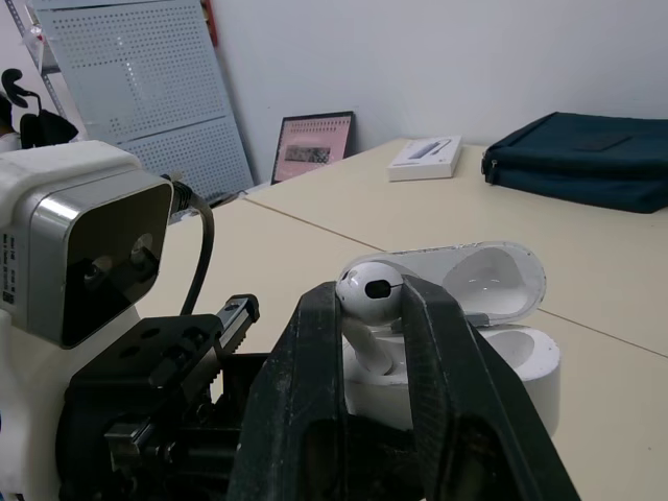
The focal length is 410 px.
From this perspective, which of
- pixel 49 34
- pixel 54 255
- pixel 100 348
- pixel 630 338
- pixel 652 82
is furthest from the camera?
pixel 49 34

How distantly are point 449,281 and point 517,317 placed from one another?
19 mm

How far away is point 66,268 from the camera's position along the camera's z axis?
0.092 meters

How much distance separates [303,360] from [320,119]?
1.017m

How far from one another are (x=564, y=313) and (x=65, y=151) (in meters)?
0.322

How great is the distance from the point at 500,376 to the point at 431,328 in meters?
0.013

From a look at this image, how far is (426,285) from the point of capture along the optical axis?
88 mm

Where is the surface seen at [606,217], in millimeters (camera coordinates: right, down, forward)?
(284, -36, 423)

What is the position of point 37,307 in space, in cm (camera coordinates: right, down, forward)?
(-7.1, 1.3, 9.6)

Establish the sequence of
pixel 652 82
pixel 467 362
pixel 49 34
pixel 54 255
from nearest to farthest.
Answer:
pixel 467 362
pixel 54 255
pixel 652 82
pixel 49 34

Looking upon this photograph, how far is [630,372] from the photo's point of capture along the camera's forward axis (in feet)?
0.811

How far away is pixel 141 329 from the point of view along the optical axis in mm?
132

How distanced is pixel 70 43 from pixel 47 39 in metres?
0.049

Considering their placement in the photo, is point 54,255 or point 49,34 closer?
point 54,255

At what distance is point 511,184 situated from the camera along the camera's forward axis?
1.768 feet

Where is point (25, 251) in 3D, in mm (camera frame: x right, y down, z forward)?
(-69, 0, 90)

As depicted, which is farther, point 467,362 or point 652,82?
point 652,82

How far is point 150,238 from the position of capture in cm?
12.1

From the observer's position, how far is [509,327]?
10.1cm

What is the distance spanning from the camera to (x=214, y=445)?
0.107 meters

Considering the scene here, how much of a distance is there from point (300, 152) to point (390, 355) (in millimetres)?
1035

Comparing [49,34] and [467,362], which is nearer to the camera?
[467,362]

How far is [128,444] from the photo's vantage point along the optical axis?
0.099 m
